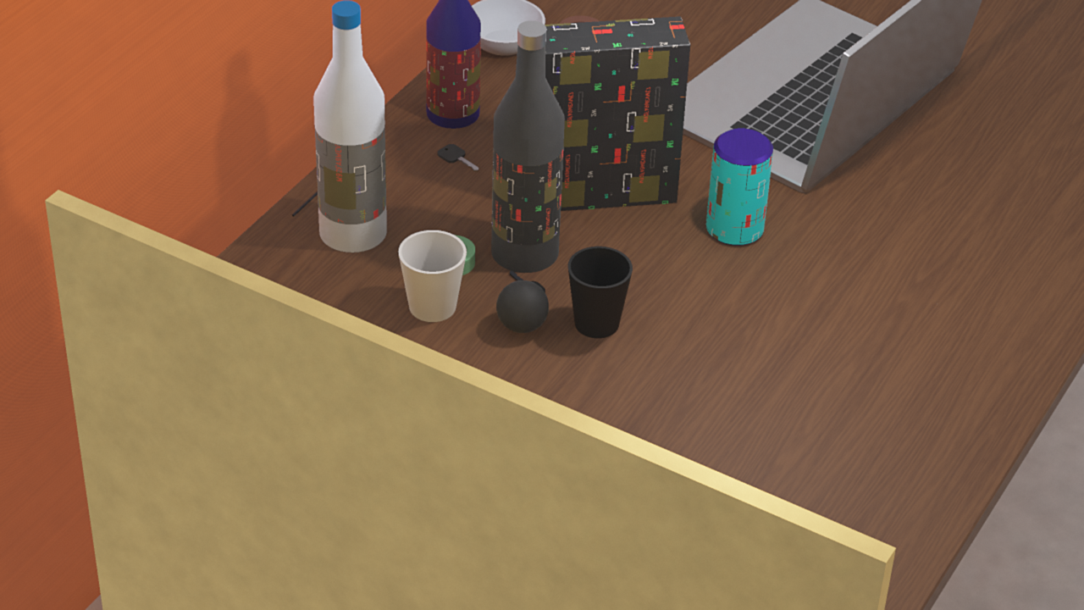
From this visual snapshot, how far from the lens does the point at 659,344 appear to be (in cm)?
252.7

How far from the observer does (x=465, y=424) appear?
7.094 feet

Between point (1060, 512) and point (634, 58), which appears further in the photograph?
point (1060, 512)

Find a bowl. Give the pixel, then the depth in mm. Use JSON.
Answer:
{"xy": [504, 23], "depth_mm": 2958}

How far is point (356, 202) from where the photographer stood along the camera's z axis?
2581 mm

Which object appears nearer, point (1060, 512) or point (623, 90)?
point (623, 90)

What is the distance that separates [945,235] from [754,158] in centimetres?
26.3

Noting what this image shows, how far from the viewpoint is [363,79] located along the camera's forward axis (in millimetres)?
2500

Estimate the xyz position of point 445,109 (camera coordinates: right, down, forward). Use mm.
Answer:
(-115, -232, 2788)

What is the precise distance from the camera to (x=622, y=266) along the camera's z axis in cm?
251.8

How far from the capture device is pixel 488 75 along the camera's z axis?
288.9 centimetres

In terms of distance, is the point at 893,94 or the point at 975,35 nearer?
the point at 893,94

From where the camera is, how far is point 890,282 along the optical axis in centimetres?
261.5

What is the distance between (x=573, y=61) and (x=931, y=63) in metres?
0.52

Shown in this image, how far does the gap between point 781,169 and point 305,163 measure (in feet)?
2.80

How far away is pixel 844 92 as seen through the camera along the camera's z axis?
8.633 feet

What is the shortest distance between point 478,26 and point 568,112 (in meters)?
0.20

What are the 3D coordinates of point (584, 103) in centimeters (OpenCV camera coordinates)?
(4.7, -22.2, 259.6)
